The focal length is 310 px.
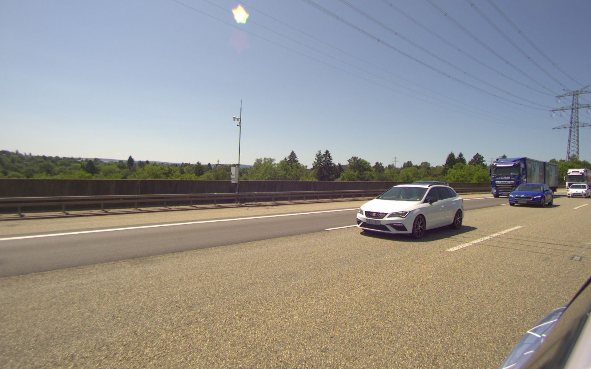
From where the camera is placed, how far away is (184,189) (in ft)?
54.0

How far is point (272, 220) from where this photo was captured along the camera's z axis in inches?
443

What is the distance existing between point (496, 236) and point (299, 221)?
19.5 ft

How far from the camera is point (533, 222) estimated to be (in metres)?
11.4

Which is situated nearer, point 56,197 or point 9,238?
point 9,238

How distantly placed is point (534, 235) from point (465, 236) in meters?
2.15

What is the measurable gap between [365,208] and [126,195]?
34.6ft

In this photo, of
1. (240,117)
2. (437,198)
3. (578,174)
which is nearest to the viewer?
(437,198)

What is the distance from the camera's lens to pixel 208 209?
15.2m

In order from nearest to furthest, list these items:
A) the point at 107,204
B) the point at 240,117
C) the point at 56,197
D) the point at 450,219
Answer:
the point at 450,219 < the point at 56,197 < the point at 107,204 < the point at 240,117

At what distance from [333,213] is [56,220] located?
35.6 ft

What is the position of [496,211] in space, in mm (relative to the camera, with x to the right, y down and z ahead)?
(10316, 1469, 15419)

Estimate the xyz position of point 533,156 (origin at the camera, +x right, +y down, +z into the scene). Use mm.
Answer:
(24691, -2362, 31229)

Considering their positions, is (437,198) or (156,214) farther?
(156,214)

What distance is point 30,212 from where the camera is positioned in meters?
12.0

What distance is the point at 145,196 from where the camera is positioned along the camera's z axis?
14.0 metres

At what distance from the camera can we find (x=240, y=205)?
16.7m

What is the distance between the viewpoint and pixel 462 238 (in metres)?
8.02

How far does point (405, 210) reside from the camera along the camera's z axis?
26.2ft

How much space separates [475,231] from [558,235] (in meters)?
2.01

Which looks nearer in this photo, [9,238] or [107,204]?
[9,238]

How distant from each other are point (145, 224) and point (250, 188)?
9.23 m

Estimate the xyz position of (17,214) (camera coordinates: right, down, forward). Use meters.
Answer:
(-10.27, 1.21, 11.46)
